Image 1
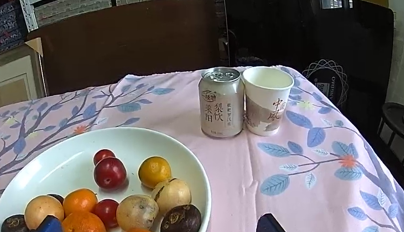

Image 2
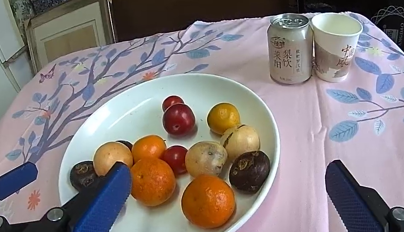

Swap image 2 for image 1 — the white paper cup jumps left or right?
Left
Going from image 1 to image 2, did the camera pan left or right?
Left
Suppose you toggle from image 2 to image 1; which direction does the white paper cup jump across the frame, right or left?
Left
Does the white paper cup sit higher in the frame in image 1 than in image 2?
No
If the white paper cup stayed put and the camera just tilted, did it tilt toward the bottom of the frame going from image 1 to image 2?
Yes
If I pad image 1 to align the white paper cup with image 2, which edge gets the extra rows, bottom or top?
Bottom
